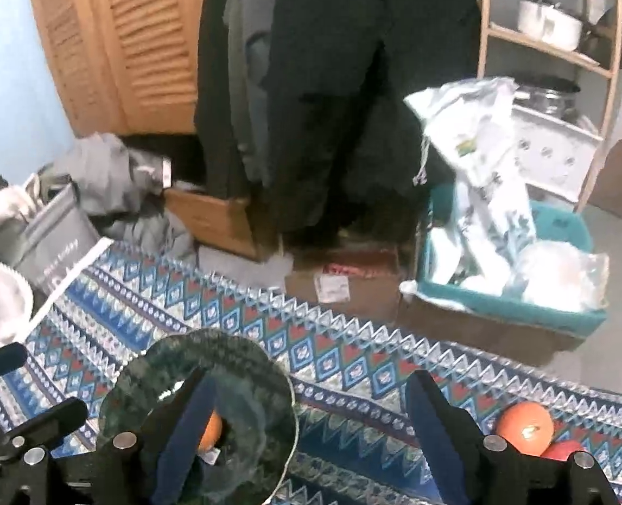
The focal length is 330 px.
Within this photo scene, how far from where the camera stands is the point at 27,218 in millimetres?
463

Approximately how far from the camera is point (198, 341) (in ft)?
1.242

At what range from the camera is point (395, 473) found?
0.272 m

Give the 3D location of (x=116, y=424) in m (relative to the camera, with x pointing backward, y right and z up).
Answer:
(-0.309, -0.232, -0.197)

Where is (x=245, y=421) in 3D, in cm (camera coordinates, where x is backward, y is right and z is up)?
(-33.6, -7.4, -18.7)

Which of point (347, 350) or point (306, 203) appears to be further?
point (306, 203)

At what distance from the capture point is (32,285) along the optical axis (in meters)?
0.484

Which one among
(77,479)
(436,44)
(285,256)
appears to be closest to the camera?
(77,479)

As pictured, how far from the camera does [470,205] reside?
0.490m

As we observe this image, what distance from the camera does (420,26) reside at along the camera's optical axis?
425 millimetres

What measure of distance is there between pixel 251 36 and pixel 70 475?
566mm

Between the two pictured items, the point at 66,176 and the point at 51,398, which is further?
the point at 66,176

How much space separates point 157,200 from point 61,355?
653mm

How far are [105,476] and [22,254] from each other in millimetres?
640

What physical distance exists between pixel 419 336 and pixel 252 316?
0.704ft

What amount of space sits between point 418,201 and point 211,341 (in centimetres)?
43.5

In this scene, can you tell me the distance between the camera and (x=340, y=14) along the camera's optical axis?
1.315ft

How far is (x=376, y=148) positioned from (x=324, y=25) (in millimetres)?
247

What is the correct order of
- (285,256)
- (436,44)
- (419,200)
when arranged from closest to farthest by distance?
(436,44) < (419,200) < (285,256)

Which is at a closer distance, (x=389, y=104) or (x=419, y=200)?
(x=389, y=104)

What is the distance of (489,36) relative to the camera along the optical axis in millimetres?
487

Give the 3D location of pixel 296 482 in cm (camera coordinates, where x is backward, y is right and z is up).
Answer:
(-27.4, -1.5, -22.5)

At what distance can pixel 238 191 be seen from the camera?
0.683 metres
